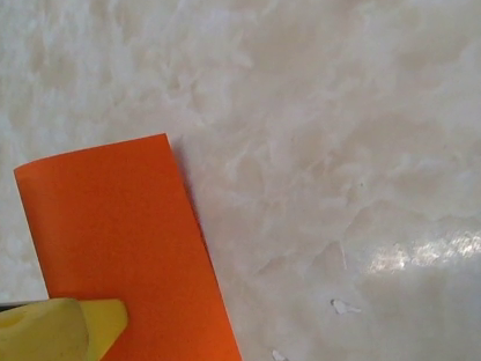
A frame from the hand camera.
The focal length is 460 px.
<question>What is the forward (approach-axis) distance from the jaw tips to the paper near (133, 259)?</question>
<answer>14 centimeters.</answer>
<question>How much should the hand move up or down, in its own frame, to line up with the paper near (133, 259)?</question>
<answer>Down by 10 centimeters.</answer>
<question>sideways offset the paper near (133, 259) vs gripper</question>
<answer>Left by 10 centimeters.</answer>
